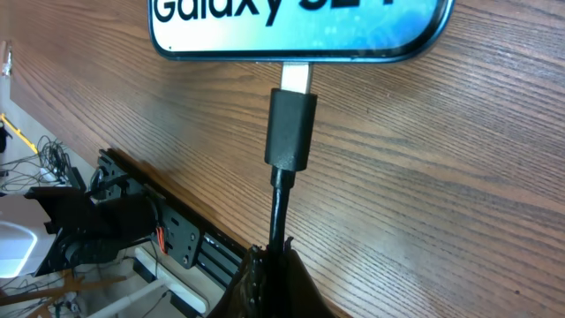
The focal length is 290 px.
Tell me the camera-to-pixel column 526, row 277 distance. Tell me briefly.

It's roughly 0.226 m from the lens.

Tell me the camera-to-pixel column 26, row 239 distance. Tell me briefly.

It's roughly 0.249 m from the lens.

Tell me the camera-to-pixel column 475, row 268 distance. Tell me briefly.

It's roughly 0.243 m from the lens.

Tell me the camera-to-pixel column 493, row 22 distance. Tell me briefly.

It's roughly 0.216 m from the lens.

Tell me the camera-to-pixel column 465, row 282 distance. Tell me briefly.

It's roughly 0.247 m from the lens.

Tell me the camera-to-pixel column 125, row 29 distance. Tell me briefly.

It's roughly 0.428 m from the lens.

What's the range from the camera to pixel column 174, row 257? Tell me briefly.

0.394 m.

